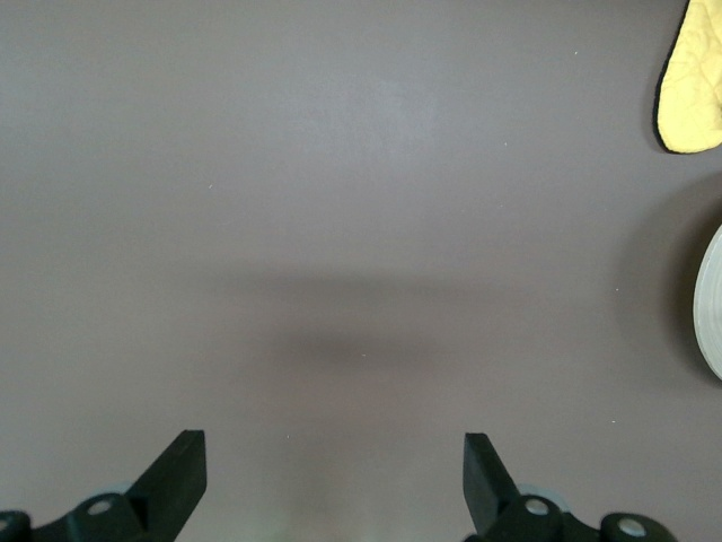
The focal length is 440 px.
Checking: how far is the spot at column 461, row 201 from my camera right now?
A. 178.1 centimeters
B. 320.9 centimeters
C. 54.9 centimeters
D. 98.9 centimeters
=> C.
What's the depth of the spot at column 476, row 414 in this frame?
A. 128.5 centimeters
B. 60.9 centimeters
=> B.
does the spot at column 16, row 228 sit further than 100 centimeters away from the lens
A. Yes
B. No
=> B.
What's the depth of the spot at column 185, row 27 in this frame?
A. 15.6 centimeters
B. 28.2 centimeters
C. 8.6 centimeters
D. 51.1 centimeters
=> D.
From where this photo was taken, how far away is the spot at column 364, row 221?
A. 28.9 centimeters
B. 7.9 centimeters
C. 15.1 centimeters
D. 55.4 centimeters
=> D.
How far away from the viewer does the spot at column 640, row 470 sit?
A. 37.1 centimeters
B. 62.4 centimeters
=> B.
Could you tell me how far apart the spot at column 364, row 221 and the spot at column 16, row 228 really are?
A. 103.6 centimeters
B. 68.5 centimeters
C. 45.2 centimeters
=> C.
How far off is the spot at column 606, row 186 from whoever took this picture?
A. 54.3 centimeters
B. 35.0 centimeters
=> A.
